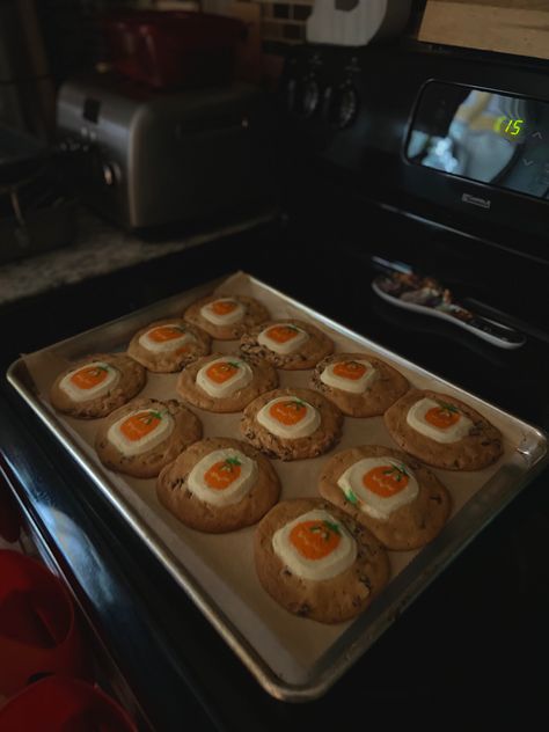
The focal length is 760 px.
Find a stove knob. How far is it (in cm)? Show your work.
Position in the image: (343, 107)
Endpoints: (338, 127), (348, 85)
Size in pixels = sqrt((348 - 338)^2 + (127 - 85)^2) = 43 px
Actual size: about 5.2 cm
Distance from the camera = focal length * actual size / size in pixels = 760 * 5.2 / 43 = 91.9 cm
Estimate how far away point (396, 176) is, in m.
0.868
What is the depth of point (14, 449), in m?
0.751
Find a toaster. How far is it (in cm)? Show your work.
Position in the image: (166, 148)
Endpoints: (59, 137), (272, 162)
Size in pixels = sqrt((272 - 59)^2 + (162 - 137)^2) = 214 px
Actual size: about 29.0 cm
Distance from the camera = focal length * actual size / size in pixels = 760 * 29.0 / 214 = 103.0 cm
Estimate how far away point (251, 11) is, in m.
1.136
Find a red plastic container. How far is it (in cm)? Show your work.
Position in the image: (173, 46)
Endpoints: (107, 43), (235, 51)
Size in pixels = sqrt((235 - 107)^2 + (51 - 43)^2) = 128 px
Actual size: about 17.1 cm
Distance from the camera = focal length * actual size / size in pixels = 760 * 17.1 / 128 = 101.5 cm
